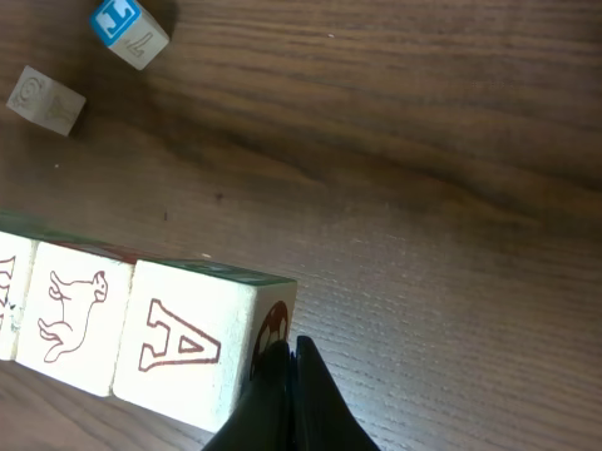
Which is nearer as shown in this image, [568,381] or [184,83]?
[568,381]

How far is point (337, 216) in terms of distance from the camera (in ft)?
0.70

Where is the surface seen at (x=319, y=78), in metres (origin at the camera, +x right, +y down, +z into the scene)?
(0.010, -0.082, 0.226)

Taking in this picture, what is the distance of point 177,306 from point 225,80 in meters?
0.19

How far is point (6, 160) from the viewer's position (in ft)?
0.95

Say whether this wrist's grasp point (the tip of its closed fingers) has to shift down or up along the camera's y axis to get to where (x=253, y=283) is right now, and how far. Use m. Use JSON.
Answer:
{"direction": "up", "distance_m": 0.023}

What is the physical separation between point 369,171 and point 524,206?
0.07 metres

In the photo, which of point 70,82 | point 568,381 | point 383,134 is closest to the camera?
point 568,381

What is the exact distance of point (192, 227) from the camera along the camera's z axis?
237 millimetres

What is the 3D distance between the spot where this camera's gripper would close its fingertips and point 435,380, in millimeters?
122

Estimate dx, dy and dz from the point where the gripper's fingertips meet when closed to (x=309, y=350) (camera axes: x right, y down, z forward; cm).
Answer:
(0.7, -0.8, -1.0)

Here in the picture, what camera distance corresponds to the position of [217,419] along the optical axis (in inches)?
3.02

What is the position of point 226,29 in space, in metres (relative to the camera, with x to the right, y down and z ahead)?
(-0.046, -0.121, 0.248)

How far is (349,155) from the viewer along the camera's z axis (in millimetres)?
215

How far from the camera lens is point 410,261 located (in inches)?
7.85

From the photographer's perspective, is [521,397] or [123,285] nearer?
[123,285]

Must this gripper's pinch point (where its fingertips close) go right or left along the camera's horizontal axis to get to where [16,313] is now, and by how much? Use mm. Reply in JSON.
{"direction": "left", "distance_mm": 62}

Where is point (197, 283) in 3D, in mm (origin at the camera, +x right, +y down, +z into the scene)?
(-21, 12, 81)

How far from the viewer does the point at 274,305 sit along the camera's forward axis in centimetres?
9.0

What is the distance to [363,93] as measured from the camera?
217 millimetres

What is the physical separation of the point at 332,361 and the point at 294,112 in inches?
5.31

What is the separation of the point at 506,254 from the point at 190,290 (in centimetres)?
15.7

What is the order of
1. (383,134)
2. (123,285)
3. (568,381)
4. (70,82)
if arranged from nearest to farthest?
(123,285) → (568,381) → (383,134) → (70,82)

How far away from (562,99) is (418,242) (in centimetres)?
9.1

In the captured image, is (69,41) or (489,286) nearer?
(489,286)

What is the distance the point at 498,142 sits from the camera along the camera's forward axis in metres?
0.20
